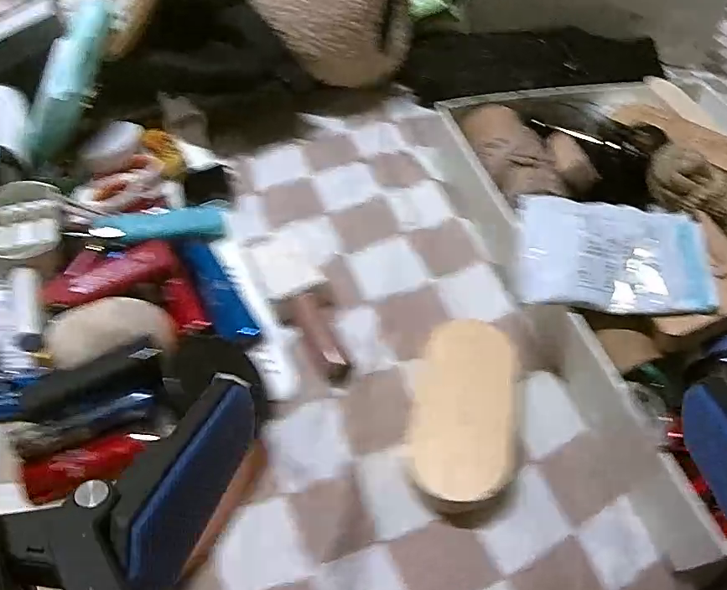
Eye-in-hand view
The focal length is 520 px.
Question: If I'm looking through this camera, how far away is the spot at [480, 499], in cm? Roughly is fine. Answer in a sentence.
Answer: Relative to the camera, the spot at [480, 499] sits at a depth of 19 cm.

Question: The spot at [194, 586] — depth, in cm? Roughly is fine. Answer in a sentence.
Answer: From the viewpoint of this photo, the spot at [194, 586] is 19 cm away.

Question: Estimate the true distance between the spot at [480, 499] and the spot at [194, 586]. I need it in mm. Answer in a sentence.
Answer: As the crow flies, the spot at [480, 499] to the spot at [194, 586] is 126 mm.

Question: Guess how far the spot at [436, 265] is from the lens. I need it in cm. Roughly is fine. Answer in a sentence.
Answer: Measured from the camera, the spot at [436, 265] is 29 cm away.

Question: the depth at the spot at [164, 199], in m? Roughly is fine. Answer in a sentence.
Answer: The camera is separated from the spot at [164, 199] by 0.32 m.

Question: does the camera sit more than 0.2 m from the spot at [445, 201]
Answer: Yes.

